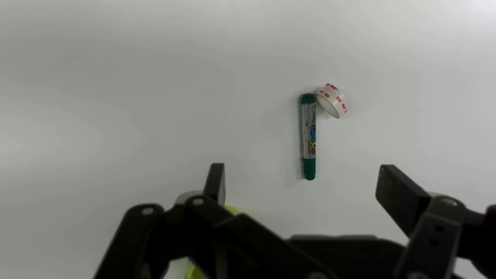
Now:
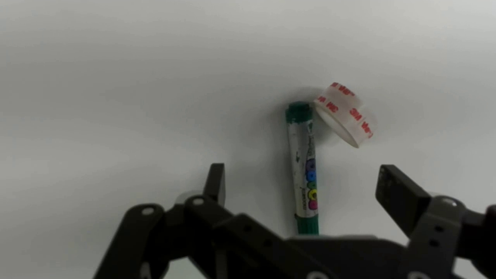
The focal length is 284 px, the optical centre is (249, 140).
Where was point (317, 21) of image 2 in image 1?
[319, 50]
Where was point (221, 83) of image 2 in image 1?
[266, 81]
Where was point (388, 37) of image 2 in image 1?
[355, 60]
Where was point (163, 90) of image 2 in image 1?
[236, 83]
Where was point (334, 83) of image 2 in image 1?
[328, 84]
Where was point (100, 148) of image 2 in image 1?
[198, 115]
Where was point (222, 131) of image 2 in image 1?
[265, 108]
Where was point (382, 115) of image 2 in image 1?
[352, 103]
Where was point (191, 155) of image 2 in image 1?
[247, 121]
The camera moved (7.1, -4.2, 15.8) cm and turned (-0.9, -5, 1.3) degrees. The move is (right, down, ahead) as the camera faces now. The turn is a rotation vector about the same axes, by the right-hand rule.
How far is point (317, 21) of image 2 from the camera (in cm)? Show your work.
Same point in image 1: (319, 50)
Lens distortion: small
Corrected for the turn = (319, 50) rotated by (0.9, 5, -1.3) degrees = (344, 41)
Disparity in x = 344 - 317 = 27 px
Pixels from centre = 344 - 249 = 95 px
Depth = (focal length × move right - pixels from centre × move ahead) / disparity = (284 × 7.1 - 95 × 15.8) / 27 = (2016.4 - 1501) / 27 = 515.4 / 27 = 19.1 cm
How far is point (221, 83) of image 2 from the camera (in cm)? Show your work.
Same point in image 1: (266, 81)
Lens distortion: small
Corrected for the turn = (266, 81) rotated by (0.9, 5, -1.3) degrees = (290, 75)
Disparity in x = 290 - 221 = 69 px
Pixels from centre = 290 - 249 = 41 px
Depth = (focal length × move right - pixels from centre × move ahead) / disparity = (284 × 7.1 - 41 × 15.8) / 69 = (2016.4 - 647.8) / 69 = 1368.6 / 69 = 19.8 cm
